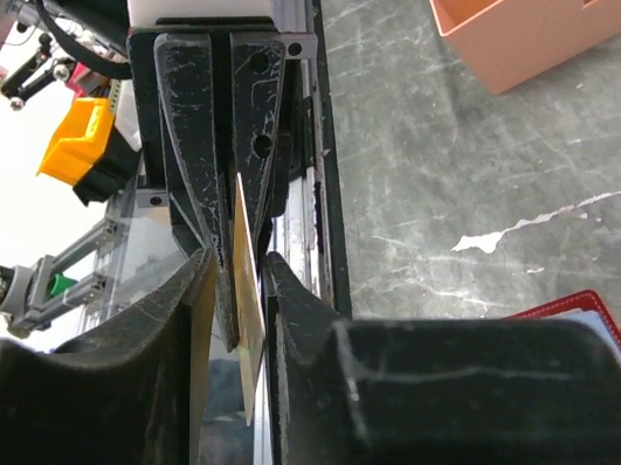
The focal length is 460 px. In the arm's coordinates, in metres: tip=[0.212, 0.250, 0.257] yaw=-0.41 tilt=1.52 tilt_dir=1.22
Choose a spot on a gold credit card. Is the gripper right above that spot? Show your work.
Gold credit card: pixel (245, 273)
Going straight down, the gripper lands at: (535, 383)
Offset right in the image ≈ -0.006 m
Offset up in the image ≈ -0.003 m
Image right, in the arm's axes = (cos(yaw), sin(yaw)) = (cos(-0.41), sin(-0.41)) = (0.917, -0.399)
Image up, in the arm's axes = (-sin(yaw), cos(yaw)) = (0.399, 0.917)
Move = offset right × image right + offset up × image up = -0.006 × (0.917, -0.399) + (-0.003) × (0.399, 0.917) = (-0.007, 0.000) m
New position = tip + move = (0.212, 0.250) + (-0.007, 0.000) = (0.205, 0.250) m
Distance to move = √((-0.007)² + 0.000²) = 0.007 m
Lined up (within 0.02 m)? 0.007 < 0.02, so yes
